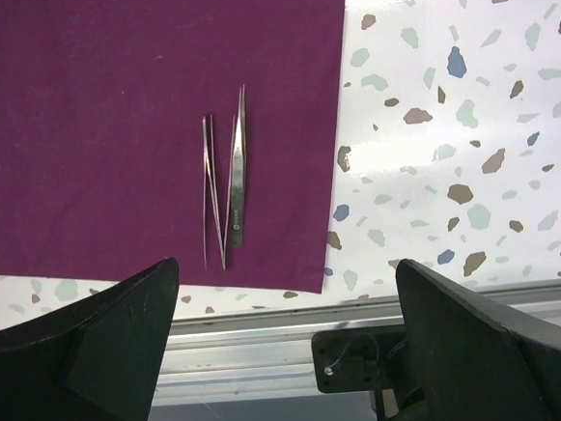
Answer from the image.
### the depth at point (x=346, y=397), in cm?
38.4

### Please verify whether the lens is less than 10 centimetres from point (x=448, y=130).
no

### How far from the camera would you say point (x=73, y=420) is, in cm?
7.7

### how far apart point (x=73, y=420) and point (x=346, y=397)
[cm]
35.9

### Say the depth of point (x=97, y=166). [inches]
12.3

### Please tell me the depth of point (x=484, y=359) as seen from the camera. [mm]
81

